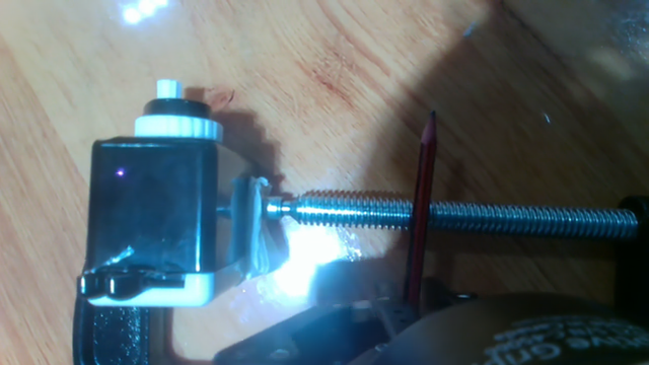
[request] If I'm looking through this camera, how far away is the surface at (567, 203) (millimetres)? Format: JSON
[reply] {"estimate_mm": 227}
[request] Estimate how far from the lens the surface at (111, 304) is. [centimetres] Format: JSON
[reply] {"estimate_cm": 15.3}
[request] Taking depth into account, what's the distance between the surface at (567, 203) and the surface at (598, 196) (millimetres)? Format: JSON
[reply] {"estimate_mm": 15}
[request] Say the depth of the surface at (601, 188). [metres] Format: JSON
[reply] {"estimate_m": 0.227}
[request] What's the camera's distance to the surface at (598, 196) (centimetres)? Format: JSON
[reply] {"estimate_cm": 22.6}
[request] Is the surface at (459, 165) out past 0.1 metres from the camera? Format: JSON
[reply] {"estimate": true}
